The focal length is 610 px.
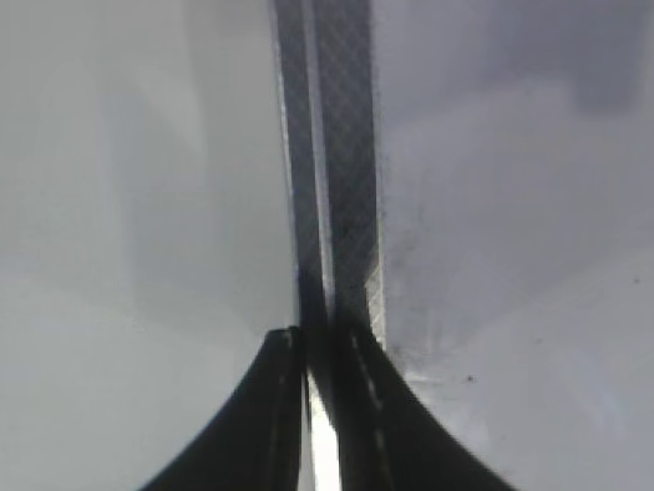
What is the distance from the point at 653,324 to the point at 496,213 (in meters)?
0.042

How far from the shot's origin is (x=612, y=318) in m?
0.129

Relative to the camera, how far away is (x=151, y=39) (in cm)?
10.7

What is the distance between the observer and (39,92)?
10.9 centimetres

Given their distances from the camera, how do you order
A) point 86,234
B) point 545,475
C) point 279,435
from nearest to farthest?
point 279,435 < point 86,234 < point 545,475

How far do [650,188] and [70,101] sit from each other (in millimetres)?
110

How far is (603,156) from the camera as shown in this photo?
11.6 cm

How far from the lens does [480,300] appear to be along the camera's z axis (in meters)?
0.127

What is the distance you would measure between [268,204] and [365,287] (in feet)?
0.083

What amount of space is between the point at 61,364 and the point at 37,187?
0.039m

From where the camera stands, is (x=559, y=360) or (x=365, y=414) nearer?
(x=365, y=414)

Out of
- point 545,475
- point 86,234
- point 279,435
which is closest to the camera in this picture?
point 279,435

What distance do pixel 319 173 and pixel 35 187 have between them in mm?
54

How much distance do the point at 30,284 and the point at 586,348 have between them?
0.378 ft

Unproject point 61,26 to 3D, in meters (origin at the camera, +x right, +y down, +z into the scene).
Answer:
(-0.046, -0.038, 0.105)

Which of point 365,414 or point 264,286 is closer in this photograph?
point 365,414

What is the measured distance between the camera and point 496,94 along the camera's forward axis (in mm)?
111

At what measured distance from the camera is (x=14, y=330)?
0.128 metres

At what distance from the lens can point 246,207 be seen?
0.120 metres

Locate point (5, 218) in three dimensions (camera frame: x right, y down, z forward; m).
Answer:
(-0.063, -0.005, 0.118)

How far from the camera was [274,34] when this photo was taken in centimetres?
10.6

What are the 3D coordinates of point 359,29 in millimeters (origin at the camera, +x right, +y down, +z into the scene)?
(6, -38, 105)
